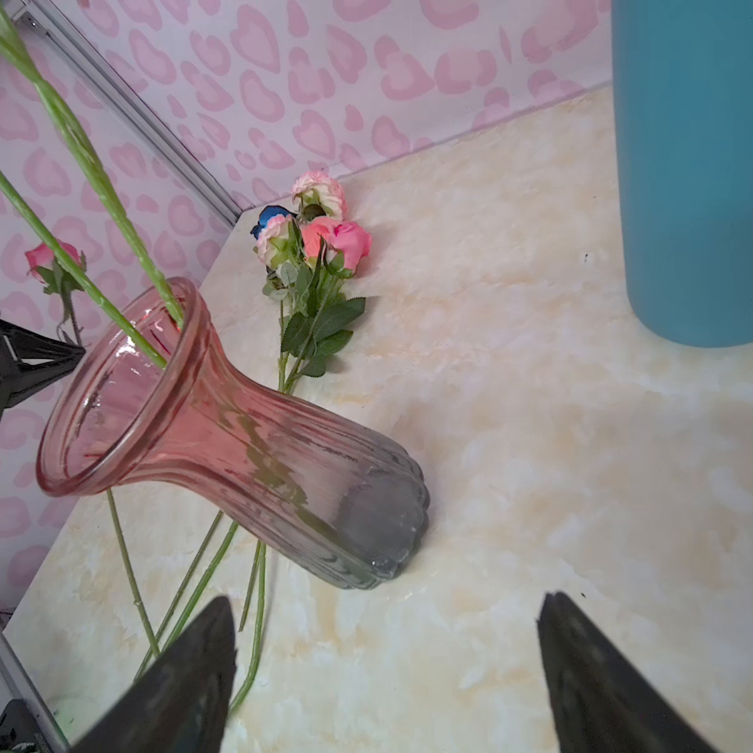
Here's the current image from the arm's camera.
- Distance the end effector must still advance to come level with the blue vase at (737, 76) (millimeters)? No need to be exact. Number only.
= 114
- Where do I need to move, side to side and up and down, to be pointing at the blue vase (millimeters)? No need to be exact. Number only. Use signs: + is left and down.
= (-126, -110)
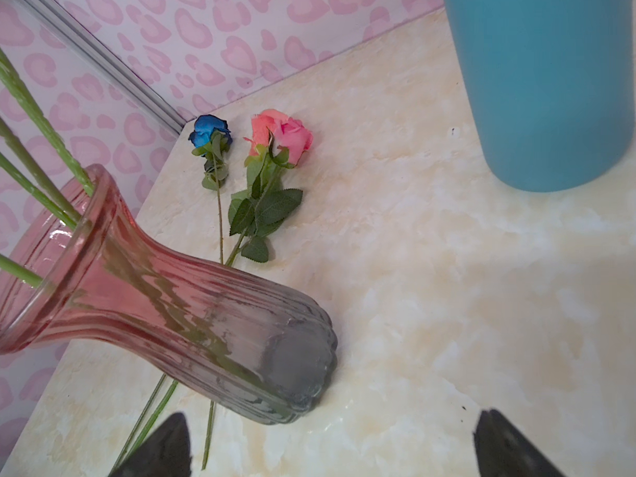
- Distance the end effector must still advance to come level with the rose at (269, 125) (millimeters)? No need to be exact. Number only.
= 426
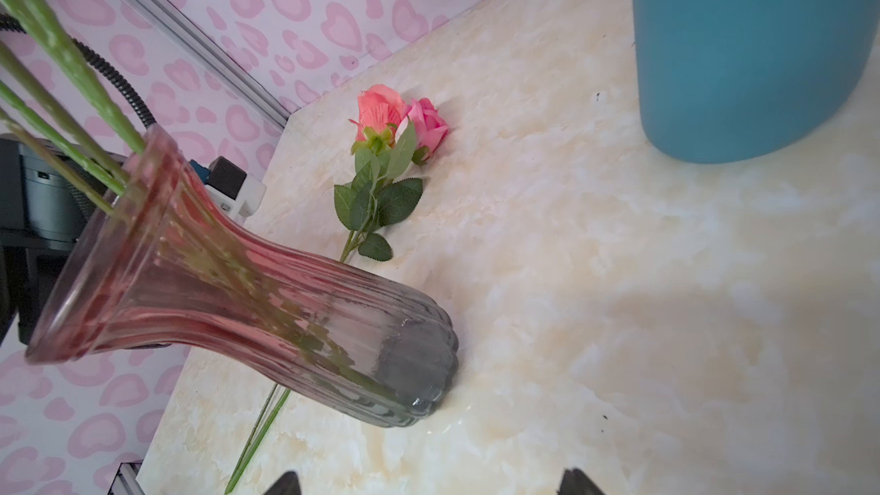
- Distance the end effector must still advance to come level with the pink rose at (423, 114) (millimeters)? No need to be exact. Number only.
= 341
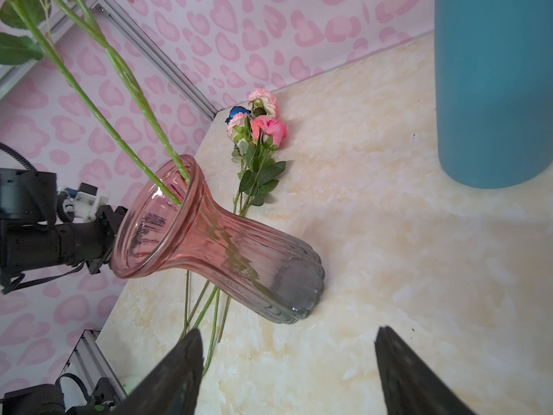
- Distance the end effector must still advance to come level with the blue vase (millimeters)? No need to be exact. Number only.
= 107
